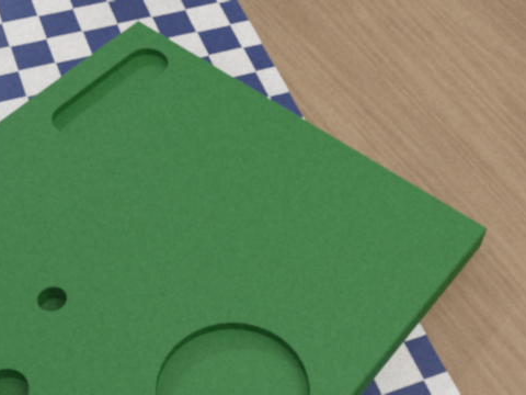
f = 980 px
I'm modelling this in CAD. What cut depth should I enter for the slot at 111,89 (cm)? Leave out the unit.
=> 0.3
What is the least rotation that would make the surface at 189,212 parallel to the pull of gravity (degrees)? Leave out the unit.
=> 90
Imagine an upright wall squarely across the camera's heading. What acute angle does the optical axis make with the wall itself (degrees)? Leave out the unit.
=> 39
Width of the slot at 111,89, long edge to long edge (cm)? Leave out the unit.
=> 1.5
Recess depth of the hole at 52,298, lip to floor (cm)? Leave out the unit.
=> 0.6
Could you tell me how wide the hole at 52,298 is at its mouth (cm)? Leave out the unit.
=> 0.9
